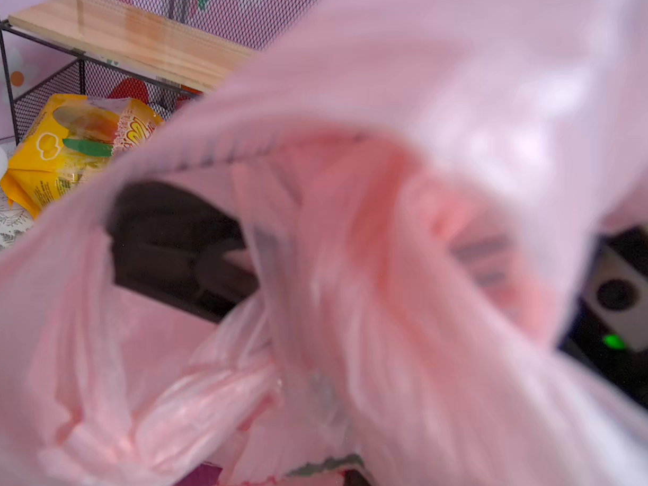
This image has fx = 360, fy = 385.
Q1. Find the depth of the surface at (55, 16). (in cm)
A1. Approximately 30.7 cm.

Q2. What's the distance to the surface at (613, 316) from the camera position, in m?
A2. Approximately 0.086 m.

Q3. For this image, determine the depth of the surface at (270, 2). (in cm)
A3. Approximately 55.5 cm.

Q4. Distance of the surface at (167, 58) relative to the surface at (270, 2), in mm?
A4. Approximately 279 mm.

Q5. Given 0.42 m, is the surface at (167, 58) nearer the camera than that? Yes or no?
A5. Yes.

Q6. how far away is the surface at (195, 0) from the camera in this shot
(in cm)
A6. Approximately 59.7 cm.

